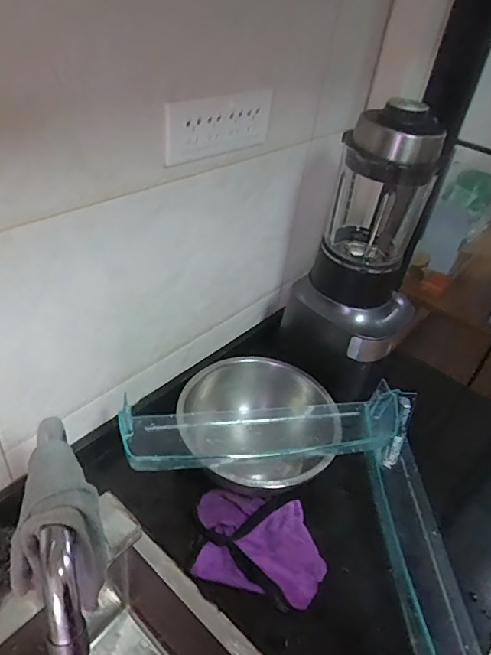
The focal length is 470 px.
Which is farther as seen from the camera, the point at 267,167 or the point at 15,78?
the point at 267,167

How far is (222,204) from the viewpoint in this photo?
0.711 meters

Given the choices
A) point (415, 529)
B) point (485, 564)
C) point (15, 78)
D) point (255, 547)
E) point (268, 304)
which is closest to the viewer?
point (15, 78)

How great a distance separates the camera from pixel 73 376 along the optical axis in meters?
0.633

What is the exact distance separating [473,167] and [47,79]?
104.7 cm

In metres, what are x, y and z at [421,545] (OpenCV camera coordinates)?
(0.262, 0.324, 0.698)

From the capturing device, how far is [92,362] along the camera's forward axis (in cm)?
64.6

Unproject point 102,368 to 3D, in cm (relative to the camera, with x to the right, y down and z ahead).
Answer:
(-20.5, 5.8, 67.0)

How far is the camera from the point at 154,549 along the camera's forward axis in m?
0.642

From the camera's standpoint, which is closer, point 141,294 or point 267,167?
point 141,294

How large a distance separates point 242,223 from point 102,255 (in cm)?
27.6

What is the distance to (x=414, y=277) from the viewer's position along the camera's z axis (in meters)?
1.253

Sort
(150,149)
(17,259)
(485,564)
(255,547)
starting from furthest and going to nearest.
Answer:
(485,564)
(255,547)
(150,149)
(17,259)

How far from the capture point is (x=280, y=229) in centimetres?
88.9

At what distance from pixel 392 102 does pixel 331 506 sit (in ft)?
2.103

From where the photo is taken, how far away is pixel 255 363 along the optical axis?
0.799 m

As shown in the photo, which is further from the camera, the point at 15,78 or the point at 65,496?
the point at 15,78

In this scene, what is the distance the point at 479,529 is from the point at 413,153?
108.2 centimetres

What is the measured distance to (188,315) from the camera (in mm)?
785

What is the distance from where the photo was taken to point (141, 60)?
49.5 cm

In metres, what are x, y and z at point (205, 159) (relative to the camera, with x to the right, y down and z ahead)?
(-0.053, -0.220, 0.615)

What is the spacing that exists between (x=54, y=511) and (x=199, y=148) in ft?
1.467

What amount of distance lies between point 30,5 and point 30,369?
37.6 cm
